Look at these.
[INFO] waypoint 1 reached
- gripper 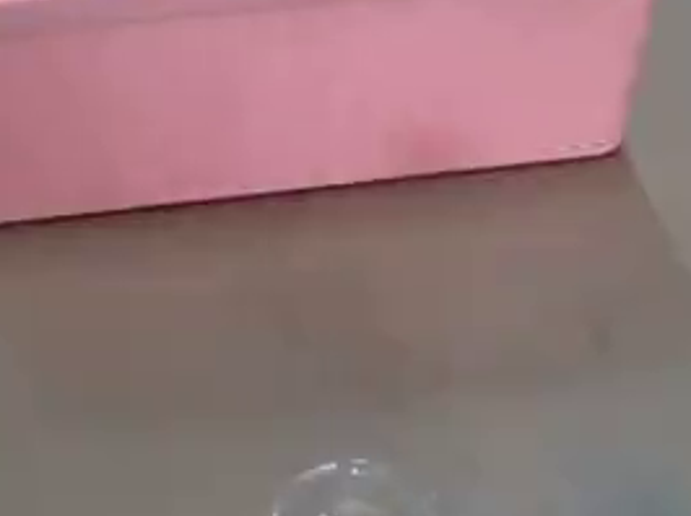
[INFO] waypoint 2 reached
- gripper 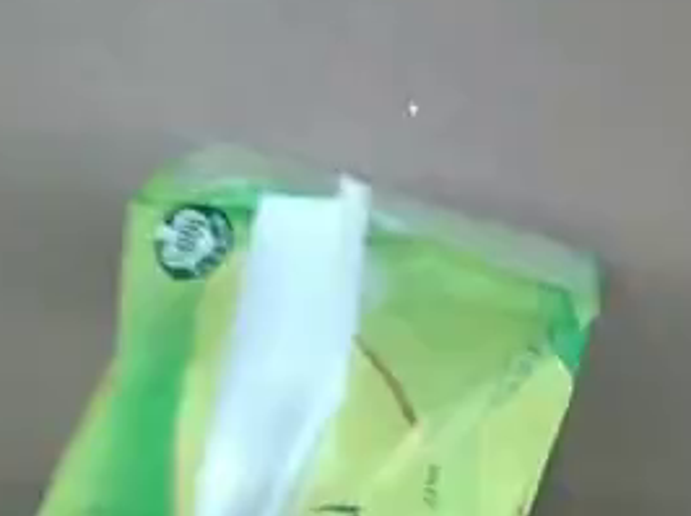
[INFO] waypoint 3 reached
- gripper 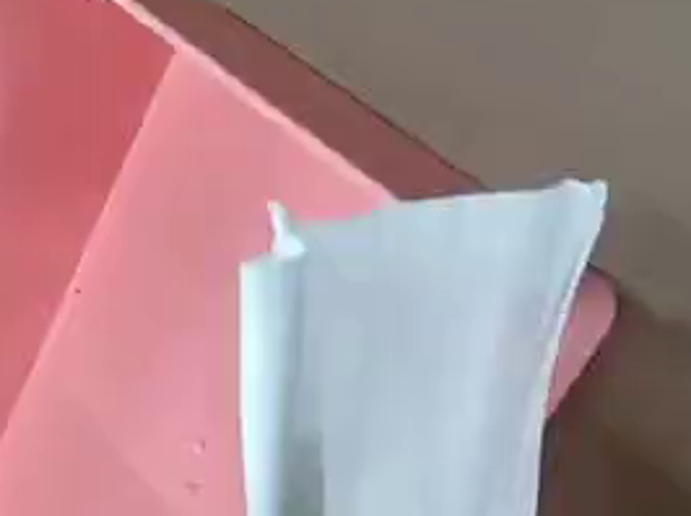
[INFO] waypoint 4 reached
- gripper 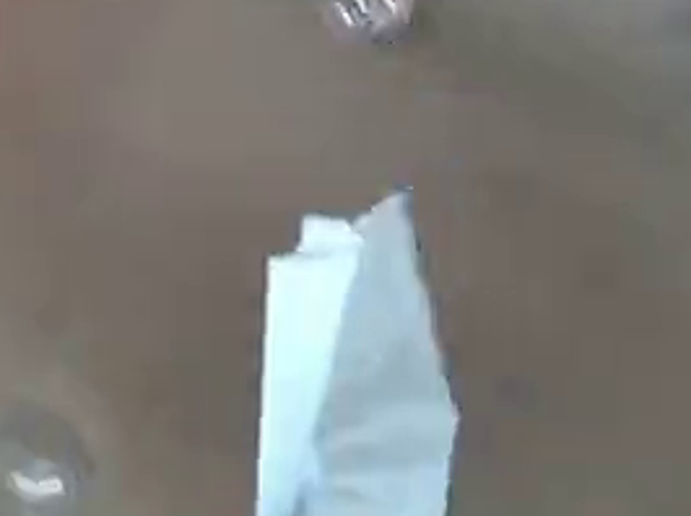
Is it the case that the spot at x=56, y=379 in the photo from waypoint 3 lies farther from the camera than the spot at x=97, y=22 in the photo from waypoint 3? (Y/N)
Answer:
Y
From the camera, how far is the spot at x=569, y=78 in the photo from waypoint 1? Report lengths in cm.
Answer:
~36.4cm
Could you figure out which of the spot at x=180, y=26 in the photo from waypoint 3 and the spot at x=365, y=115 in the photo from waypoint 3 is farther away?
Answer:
the spot at x=365, y=115 in the photo from waypoint 3
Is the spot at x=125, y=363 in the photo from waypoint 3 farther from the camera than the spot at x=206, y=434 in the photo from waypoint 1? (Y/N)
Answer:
Y
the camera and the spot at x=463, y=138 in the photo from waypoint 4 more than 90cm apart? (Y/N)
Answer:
N
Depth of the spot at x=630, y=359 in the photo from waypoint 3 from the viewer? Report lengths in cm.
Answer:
~31.4cm
